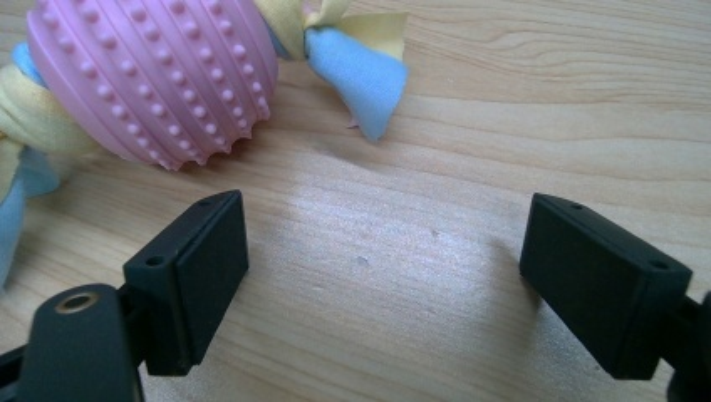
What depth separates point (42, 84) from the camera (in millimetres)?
82

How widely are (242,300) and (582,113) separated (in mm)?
127

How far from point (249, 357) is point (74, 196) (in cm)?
7.5

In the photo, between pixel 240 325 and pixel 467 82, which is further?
pixel 467 82

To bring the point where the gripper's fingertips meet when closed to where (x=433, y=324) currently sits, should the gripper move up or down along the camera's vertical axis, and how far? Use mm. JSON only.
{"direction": "down", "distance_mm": 25}

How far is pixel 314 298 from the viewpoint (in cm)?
9.7

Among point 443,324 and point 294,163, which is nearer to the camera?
point 443,324

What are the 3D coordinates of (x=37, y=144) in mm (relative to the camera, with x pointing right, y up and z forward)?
(-78, 14, 89)

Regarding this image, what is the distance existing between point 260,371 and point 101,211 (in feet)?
0.224

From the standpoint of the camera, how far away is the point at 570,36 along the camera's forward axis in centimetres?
14.5

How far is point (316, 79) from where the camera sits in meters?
0.134

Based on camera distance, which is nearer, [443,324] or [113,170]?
[443,324]

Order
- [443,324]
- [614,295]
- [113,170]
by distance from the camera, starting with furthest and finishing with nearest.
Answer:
[113,170] > [443,324] > [614,295]

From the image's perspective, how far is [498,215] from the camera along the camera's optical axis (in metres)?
0.108

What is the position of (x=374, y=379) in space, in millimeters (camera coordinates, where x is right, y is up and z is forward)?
(5, -43, 88)

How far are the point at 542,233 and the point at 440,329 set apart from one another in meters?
0.035

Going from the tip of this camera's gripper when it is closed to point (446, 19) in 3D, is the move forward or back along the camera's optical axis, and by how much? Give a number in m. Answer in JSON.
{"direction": "forward", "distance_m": 0.037}

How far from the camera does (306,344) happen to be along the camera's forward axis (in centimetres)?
9.2

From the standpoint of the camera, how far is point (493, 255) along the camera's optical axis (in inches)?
4.01

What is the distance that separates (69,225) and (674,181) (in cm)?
18.5

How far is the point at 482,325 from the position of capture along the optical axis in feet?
0.306

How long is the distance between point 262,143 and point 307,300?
5.4 centimetres

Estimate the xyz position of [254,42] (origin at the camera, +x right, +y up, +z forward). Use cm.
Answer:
(-2.4, 3.8, 8.6)

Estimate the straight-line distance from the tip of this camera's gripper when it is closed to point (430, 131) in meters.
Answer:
0.035

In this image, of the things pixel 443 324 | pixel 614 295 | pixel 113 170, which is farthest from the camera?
pixel 113 170

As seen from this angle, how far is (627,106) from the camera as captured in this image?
0.419 feet

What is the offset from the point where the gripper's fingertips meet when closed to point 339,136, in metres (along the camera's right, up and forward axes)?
(-0.014, 0.028, 0.009)
